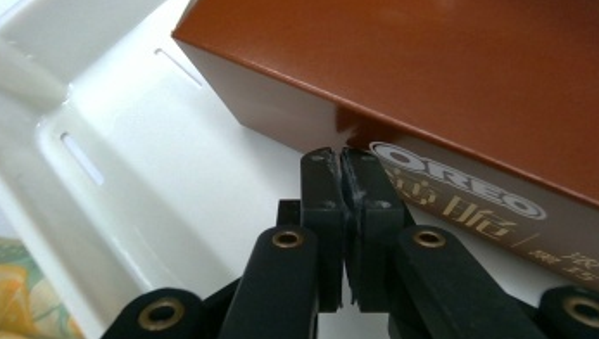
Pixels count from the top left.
From the camera, how far is the spot at (6,85)? Report lengths in cm. Answer in a sentence. -> I'd say 15.5 cm.
Looking at this photo, would you say the spot at (19,191) is nearer to the camera than the spot at (180,191)? -> yes
Could you estimate how far the spot at (21,326) is from the camera? Report lengths in cm. Answer in a sentence. -> That's 10.8 cm.
Tell me if the spot at (551,274) is nearer to the camera than 20 cm. -> yes
Work out how far the spot at (546,165) is from the camera's viewpoint. Report lengths in cm. Tell me briefly. -> Approximately 7.0 cm.
Where along the depth axis is the spot at (280,89), counting from the camera? Report lengths in cm. Tell me briefly. -> Depth: 9.6 cm.
